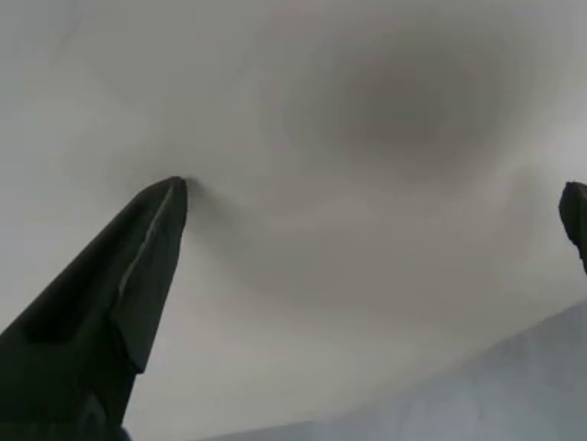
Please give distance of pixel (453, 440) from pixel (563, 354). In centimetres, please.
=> 16.8
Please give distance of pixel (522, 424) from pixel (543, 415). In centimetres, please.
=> 2.7
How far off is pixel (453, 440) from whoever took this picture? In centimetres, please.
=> 59.6
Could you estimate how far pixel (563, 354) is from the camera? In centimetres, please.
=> 54.0
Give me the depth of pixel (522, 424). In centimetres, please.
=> 55.0
